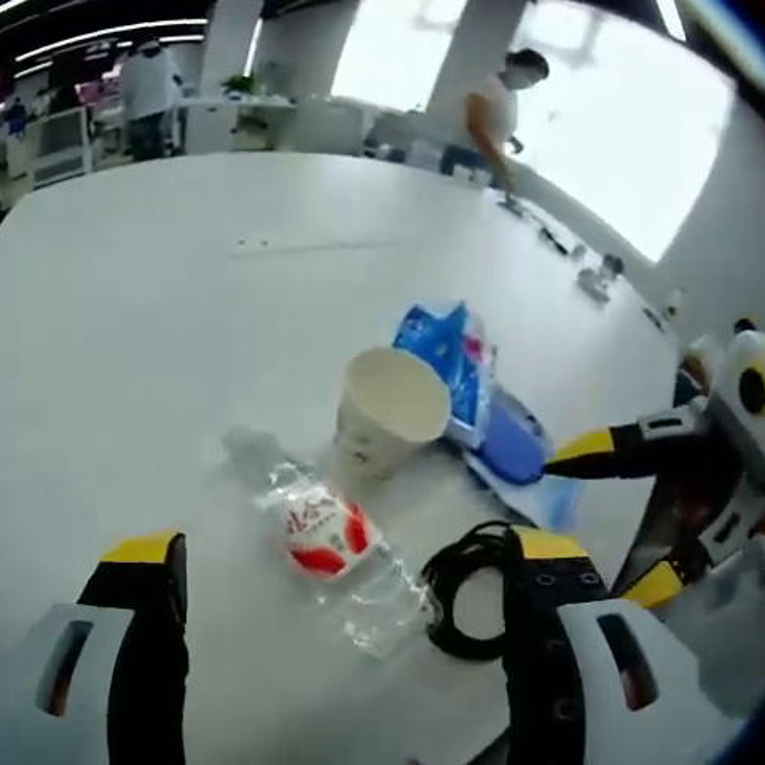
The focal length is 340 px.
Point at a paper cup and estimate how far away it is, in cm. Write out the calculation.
Position in the image: (394, 402)
Endpoints: (340, 408), (443, 428)
Apparent span = sqrt((443 - 340)**2 + (428 - 408)**2) = 105 px
Actual span ~ 6.5 cm
Distance = focal length * actual span / apparent span = 340 * 6.5 / 105 = 21.0 cm
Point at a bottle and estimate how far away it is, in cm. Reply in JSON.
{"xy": [376, 601], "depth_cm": 19.7}
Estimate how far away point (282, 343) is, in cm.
32.4
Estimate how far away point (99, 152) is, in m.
1.518
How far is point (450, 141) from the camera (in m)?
1.838
